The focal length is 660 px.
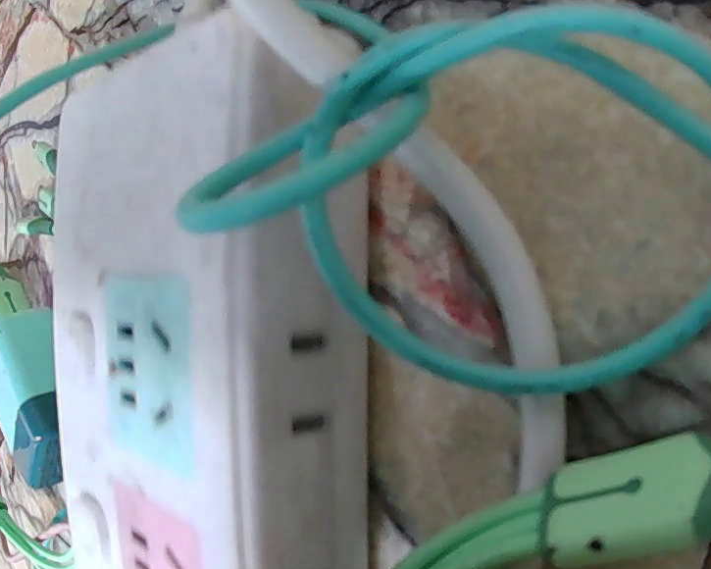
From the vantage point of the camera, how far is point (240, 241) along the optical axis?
3.71 inches

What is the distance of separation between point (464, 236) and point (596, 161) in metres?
0.03

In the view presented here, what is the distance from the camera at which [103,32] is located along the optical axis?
0.20m

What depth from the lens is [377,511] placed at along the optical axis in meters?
0.12

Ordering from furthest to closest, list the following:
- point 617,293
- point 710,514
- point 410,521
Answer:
point 410,521 > point 617,293 > point 710,514

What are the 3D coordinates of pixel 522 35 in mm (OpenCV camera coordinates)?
(21, -31, 76)

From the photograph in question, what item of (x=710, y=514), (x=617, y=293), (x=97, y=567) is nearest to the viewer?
(x=710, y=514)

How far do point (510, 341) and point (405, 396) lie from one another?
0.90 inches

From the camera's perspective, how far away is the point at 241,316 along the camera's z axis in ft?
0.31

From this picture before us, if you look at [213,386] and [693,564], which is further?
[213,386]

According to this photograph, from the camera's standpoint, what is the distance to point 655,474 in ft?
0.23

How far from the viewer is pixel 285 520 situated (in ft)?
0.32

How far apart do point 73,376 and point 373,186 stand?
7.7 centimetres

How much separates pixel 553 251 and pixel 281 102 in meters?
0.05

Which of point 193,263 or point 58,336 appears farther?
point 58,336

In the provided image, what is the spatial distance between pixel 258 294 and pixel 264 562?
42mm

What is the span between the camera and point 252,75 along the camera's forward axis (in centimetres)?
9.4

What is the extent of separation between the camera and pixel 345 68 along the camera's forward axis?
0.09m

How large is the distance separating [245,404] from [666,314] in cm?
6.0

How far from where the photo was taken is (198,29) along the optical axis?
0.10m

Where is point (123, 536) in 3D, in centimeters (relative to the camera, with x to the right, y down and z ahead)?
(-4.7, 5.2, 12.1)

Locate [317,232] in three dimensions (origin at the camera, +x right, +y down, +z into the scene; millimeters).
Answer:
(-6, -8, 98)
